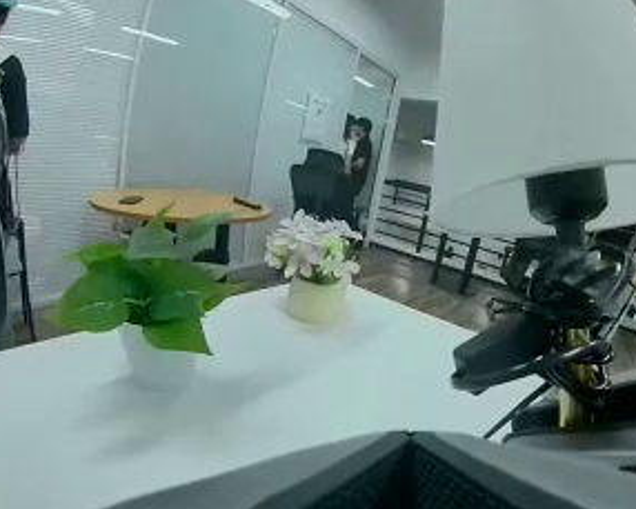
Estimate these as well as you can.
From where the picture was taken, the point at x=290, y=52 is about 9 ft away.
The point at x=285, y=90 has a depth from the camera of 9 ft.
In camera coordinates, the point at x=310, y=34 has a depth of 9 ft.
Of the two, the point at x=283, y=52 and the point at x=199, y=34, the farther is the point at x=283, y=52.
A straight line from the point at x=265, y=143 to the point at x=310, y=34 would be 4 ft long.
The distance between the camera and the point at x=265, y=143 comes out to 9 ft.
